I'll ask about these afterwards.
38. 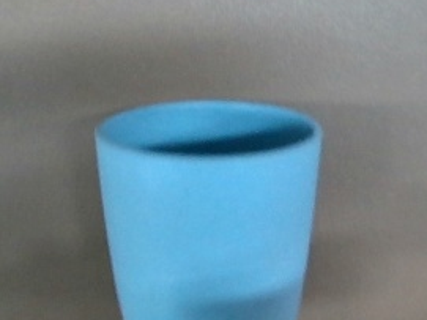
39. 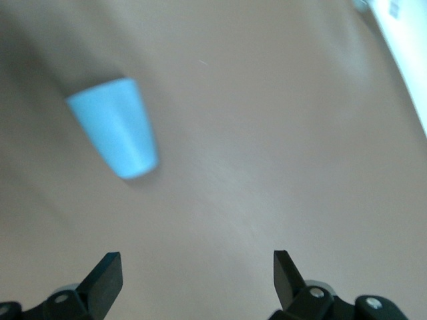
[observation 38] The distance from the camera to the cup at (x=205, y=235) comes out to 0.19 meters.
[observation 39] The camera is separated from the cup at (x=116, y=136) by 0.32 meters.
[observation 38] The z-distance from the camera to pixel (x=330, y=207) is 0.25 meters.
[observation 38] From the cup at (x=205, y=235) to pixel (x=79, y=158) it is 0.08 meters.
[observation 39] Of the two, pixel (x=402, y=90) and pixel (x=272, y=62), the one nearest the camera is pixel (x=272, y=62).
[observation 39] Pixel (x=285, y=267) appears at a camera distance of 0.13 meters.
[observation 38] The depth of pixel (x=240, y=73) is 0.24 meters.
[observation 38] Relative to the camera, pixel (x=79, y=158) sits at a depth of 0.25 meters.
